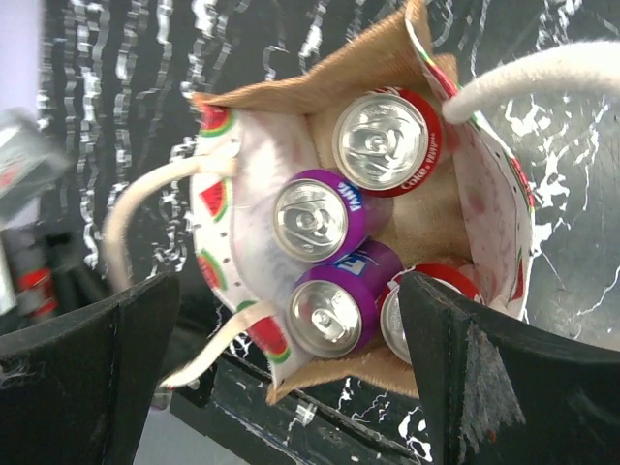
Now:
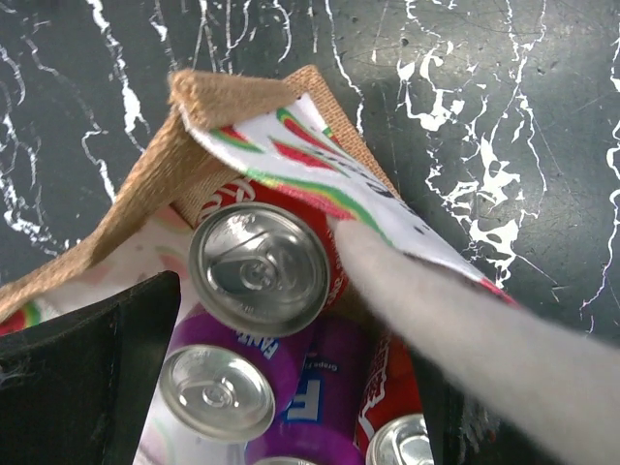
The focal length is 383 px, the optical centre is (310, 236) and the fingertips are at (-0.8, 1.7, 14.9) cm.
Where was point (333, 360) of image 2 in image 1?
[376, 261]
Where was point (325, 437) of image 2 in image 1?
[359, 287]
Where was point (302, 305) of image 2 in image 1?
[396, 175]
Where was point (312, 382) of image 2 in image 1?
[360, 261]
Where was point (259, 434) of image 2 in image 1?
[320, 260]
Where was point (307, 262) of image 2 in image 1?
[413, 147]
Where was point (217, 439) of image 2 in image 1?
[290, 253]
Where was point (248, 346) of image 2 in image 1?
[343, 197]
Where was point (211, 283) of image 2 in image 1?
[345, 142]
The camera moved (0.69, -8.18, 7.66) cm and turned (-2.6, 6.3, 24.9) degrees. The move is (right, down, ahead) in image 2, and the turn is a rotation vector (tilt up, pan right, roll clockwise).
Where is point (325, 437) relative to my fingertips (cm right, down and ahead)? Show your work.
Match in image 1: (359, 287)
Lens distortion: small
Without the rotation = (359, 287) rotated by (2.6, -6.3, -24.9) degrees = (331, 253)
Disparity in y = 253 - 437 = -184 px
Pixels from centre = 253 - 236 = 17 px
Depth = (focal length * move down - pixels from centre * move ahead) / disparity = (383 * (-8.18) - 17 * 7.66) / (-184) = (-3132.94 - 130.22) / (-184) = -3263.16 / (-184) = 17.7 cm
Right of the camera = (x - centre x) * depth / focal length = (325 - 310) * 17.7 / 383 = 0.7 cm
Down from the camera = (y - centre y) * depth / focal length = (437 - 236) * 17.7 / 383 = 9.3 cm
Offset = (right, down, depth) - fingertips = (0.7, 9.3, 17.7) - (-0.8, 1.7, 14.9) = (1.5, 7.6, 2.8) cm
Would closing now pinch that exact spot? no
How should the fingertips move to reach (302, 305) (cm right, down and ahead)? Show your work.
Match in image 1: (396, 175)
Lens distortion: small
Without the rotation = (396, 175) rotated by (2.6, -6.3, -24.9) degrees = (318, 137)
Disparity in y = 137 - 305 = -168 px
Pixels from centre = 137 - 236 = -99 px
Depth = (focal length * move down - pixels from centre * move ahead) / disparity = (383 * (-8.18) - (-99) * 7.66) / (-168) = (-3132.94 - (-758.34)) / (-168) = -2374.6 / (-168) = 14.1 cm
Right of the camera = (x - centre x) * depth / focal length = (302 - 310) * 14.1 / 383 = -0.3 cm
Down from the camera = (y - centre y) * depth / focal length = (305 - 236) * 14.1 / 383 = 2.5 cm
Offset = (right, down, depth) - fingertips = (-0.3, 2.5, 14.1) - (-0.8, 1.7, 14.9) = (0.5, 0.8, -0.8) cm
Would closing now pinch that exact spot? yes
